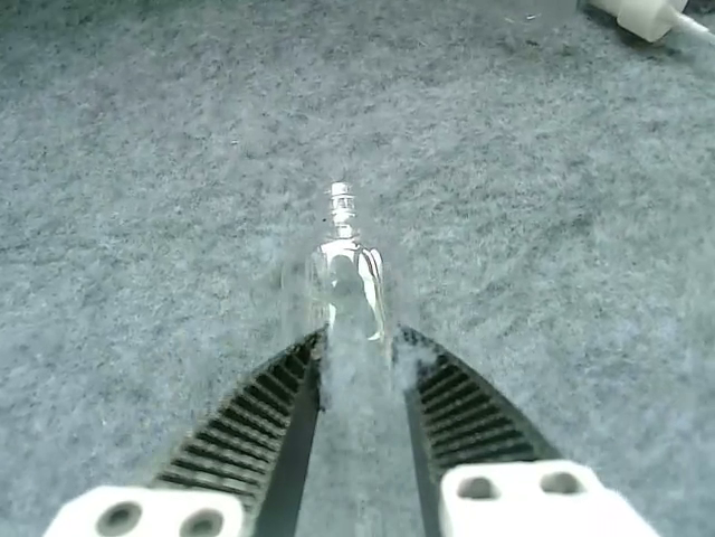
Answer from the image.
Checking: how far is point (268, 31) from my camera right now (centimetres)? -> about 24.7 cm
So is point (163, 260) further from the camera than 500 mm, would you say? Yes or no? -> no
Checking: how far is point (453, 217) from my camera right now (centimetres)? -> about 19.0 cm
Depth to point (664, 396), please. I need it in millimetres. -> about 155 mm
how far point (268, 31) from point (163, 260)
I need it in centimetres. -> about 12.7 cm
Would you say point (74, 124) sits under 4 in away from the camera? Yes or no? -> no
